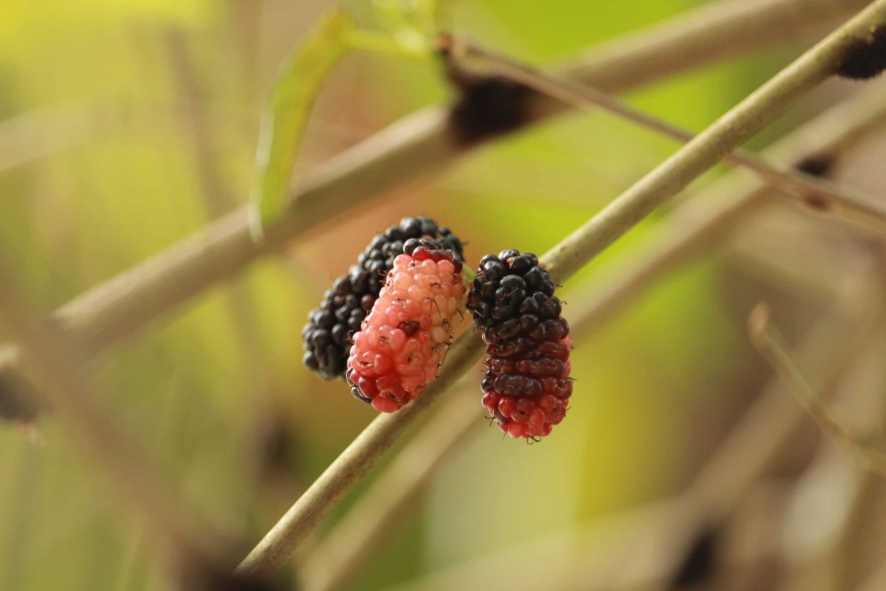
the dark blurred fruit at pixel [362, 295] further from lens than point [140, 485]
Yes.
Quick one: depth of the red mulberry at pixel [521, 344] in centimetres? No need to be exact. Leave out the unit.
14
Pick the nearer of point [440, 288] and point [134, 491].
point [134, 491]
Quick check: how far is the red mulberry at pixel [521, 344] from point [134, 491] in centimetres? No need to be exact. Leave out the unit.
5
How far from the camera would you say the pink unripe mulberry at pixel [408, 328] is in centimetres? No need to be exact. Leave out the unit.
14
Guess how far point [543, 304] is from the lens. [centimetres] No need to be exact. Leave out the unit.
14
